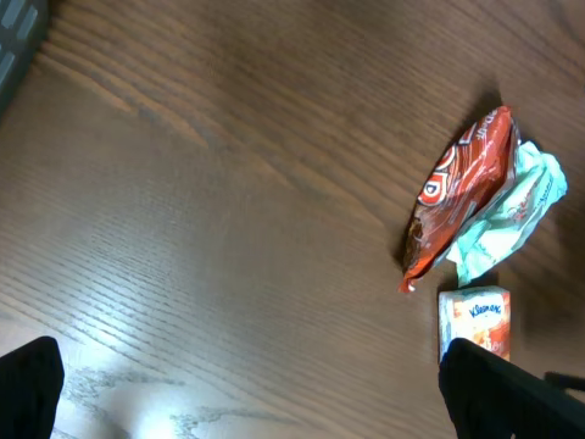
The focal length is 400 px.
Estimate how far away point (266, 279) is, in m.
0.33
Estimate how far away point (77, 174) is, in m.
0.30
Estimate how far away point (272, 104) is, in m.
0.31
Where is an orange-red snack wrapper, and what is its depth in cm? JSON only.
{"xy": [473, 171], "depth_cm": 31.0}
